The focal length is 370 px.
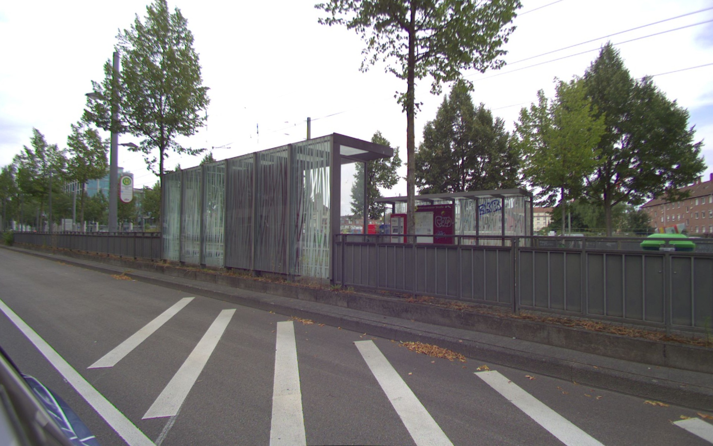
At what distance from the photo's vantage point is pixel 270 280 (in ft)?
24.8

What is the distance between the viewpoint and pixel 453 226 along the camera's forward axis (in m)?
18.3

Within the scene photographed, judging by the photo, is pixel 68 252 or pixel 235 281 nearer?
pixel 235 281

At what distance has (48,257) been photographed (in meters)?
18.4

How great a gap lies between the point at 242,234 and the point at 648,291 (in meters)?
7.34

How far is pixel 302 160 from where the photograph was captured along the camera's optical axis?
24.5 feet

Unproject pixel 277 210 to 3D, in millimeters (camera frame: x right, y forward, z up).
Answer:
(-1532, 7755, 237)

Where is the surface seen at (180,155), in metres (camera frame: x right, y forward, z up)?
(-5.94, 12.88, 2.23)

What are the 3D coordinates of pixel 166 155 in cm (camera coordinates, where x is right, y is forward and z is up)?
(-619, 1243, 216)

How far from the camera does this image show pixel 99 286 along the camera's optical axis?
9.75 meters

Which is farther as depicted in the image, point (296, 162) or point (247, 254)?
point (247, 254)

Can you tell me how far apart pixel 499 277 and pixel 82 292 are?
9.41 m

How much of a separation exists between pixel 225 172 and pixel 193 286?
3.28 meters

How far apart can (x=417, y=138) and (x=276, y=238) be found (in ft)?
11.8

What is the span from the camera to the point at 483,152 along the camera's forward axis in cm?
2754

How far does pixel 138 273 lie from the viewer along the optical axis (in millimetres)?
11329

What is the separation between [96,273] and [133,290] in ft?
17.8

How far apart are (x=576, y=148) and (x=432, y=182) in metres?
17.5

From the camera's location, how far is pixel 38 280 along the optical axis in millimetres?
11129

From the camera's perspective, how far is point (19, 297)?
828 cm

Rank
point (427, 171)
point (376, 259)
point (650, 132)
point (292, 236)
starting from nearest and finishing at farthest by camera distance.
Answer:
point (376, 259) < point (292, 236) < point (650, 132) < point (427, 171)

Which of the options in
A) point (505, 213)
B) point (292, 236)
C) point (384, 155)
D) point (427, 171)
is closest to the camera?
point (292, 236)
